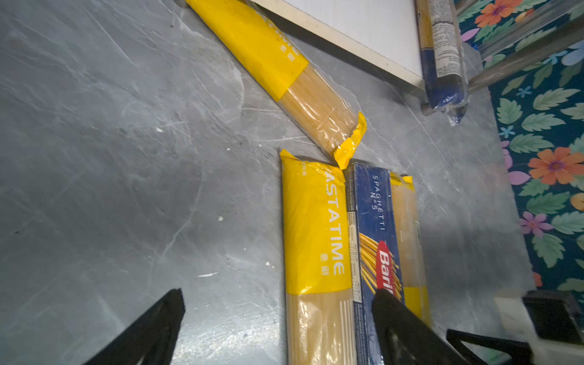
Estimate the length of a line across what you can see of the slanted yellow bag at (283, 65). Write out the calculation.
True span ≈ 6.3 cm
Opposite edges: (262, 87), (298, 51)
Span in pixels = √((298 - 262)² + (87 - 51)²) = 51 px
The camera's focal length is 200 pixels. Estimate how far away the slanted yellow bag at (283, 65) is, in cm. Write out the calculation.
Depth = focal length × true span / span in pixels = 200 × 6.3 / 51 = 24.7 cm
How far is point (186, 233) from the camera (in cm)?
20.0
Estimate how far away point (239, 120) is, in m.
0.245
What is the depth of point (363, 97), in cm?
34.8
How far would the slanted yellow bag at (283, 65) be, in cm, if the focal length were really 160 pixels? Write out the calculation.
Depth = focal length × true span / span in pixels = 160 × 6.3 / 51 = 19.8 cm
